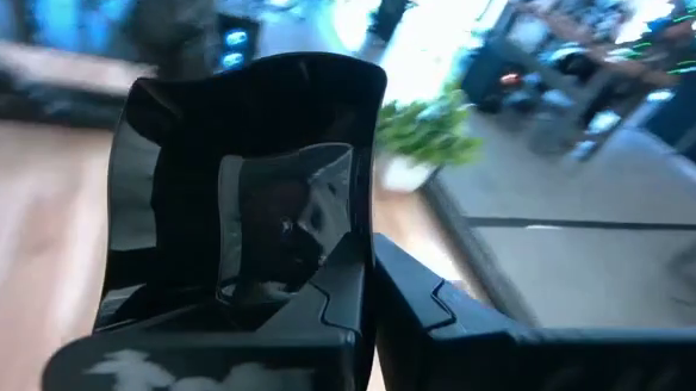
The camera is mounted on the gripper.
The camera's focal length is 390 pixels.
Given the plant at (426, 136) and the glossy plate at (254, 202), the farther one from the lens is the plant.
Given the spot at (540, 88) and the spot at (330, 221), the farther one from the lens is the spot at (540, 88).
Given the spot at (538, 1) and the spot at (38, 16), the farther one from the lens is the spot at (538, 1).
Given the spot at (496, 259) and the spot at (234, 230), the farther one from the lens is the spot at (496, 259).
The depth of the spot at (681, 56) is 3.12m.
